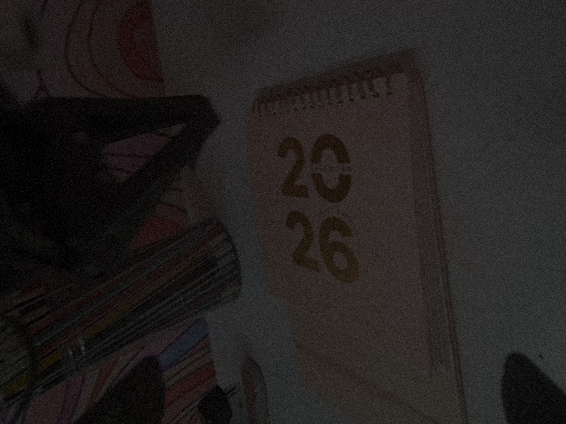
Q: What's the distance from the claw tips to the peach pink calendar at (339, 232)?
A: 14.9cm
